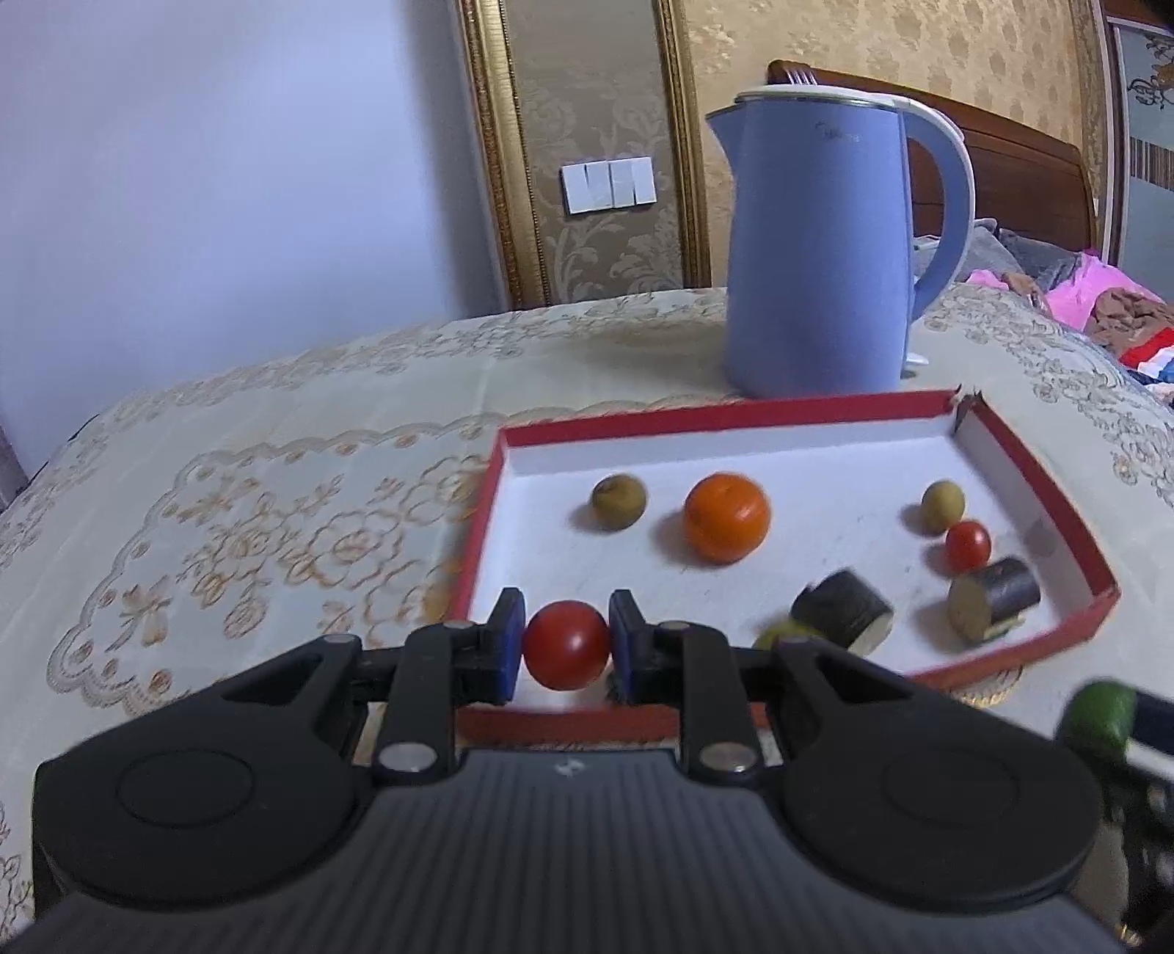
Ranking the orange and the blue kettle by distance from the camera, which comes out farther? the blue kettle
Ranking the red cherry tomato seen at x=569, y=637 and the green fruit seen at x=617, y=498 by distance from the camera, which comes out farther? the green fruit
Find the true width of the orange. 44 mm
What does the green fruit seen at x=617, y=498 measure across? 29 mm
